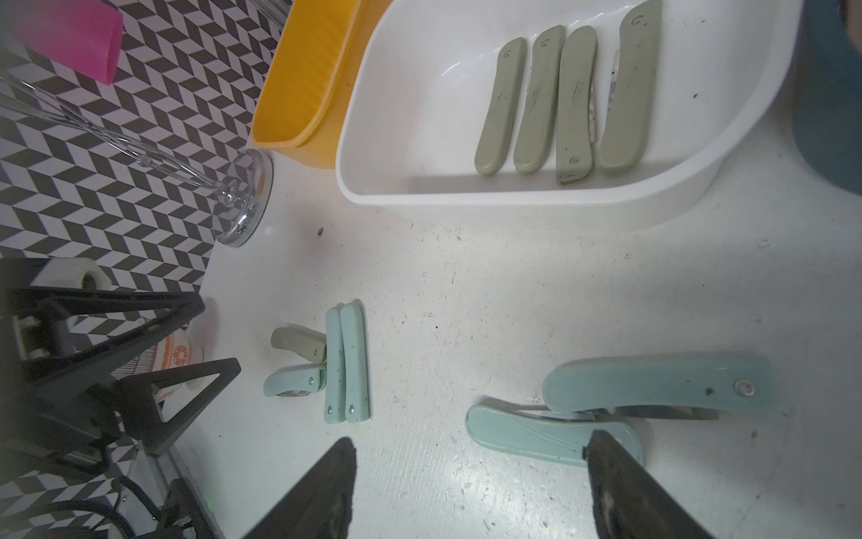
- Along the approach direction, how far is the mint knife @ column 536, row 434 past the fingertips in centimeters?
- Approx. 5.2 cm.
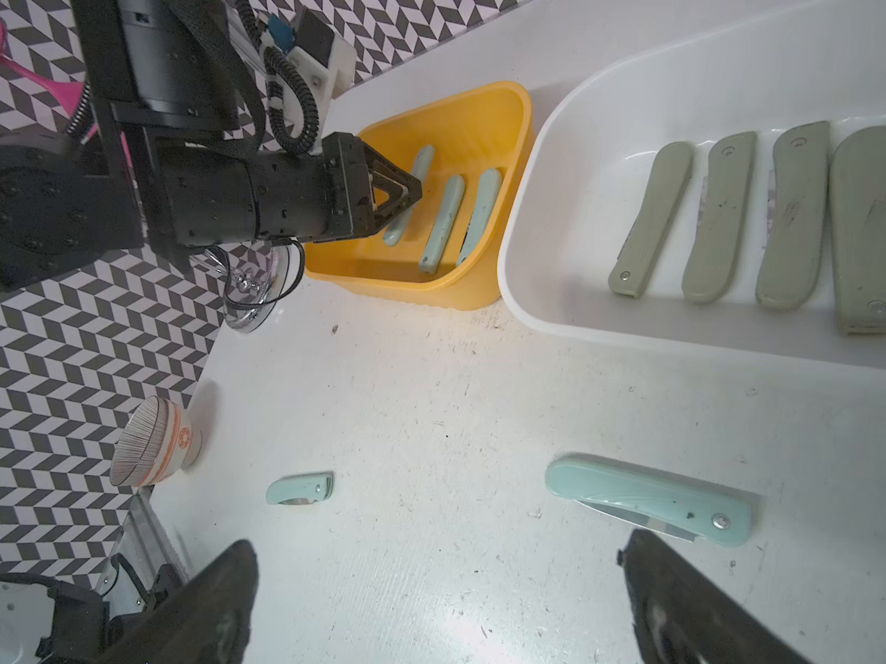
- Along the approach direction, how far is the white box @ column 578, row 201 past the fingertips in centimeters?
- Approx. 24.4 cm.
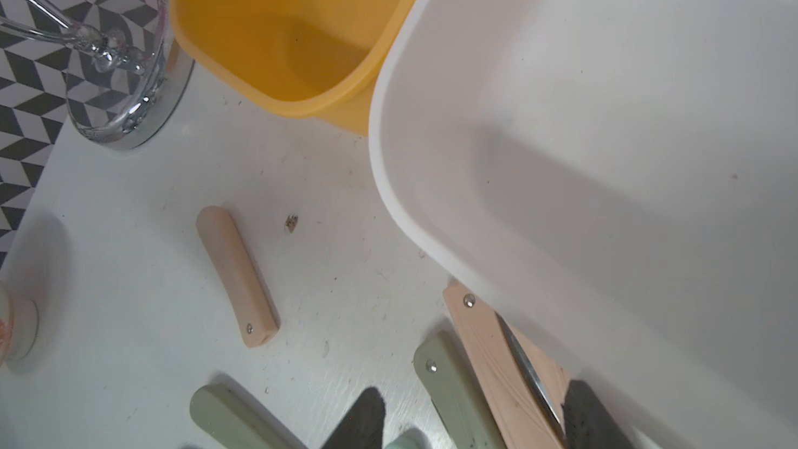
- Along the approach direction, how far is the peach knife @ column 501, row 350 past the fingertips in centimeters?
- Approx. 5.4 cm.
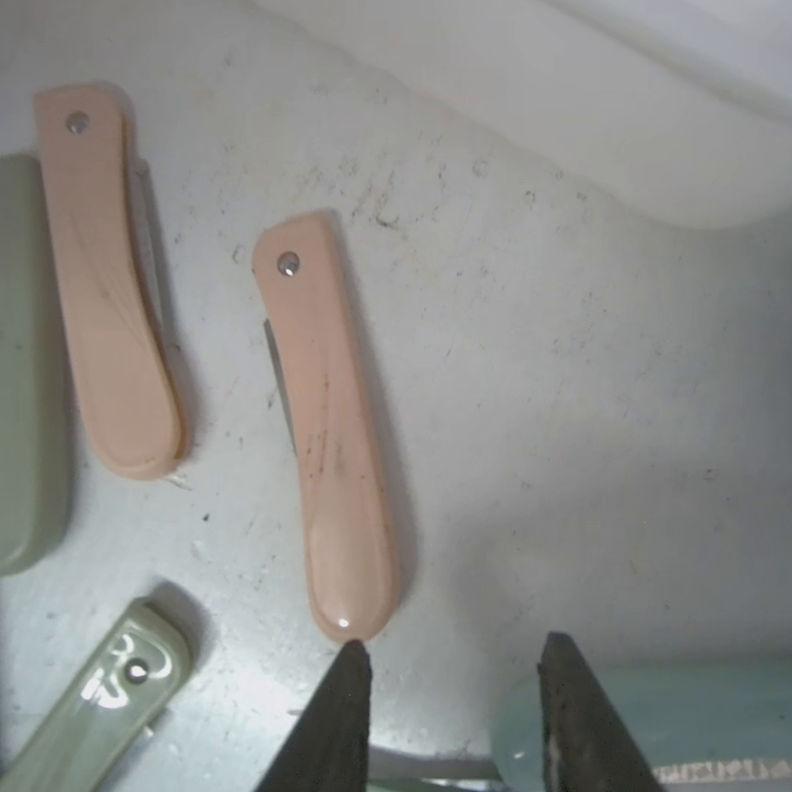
- Along the approach direction, how far is the peach knife @ column 331, row 431 past the fingertips in centimeters?
- Approx. 4.7 cm.
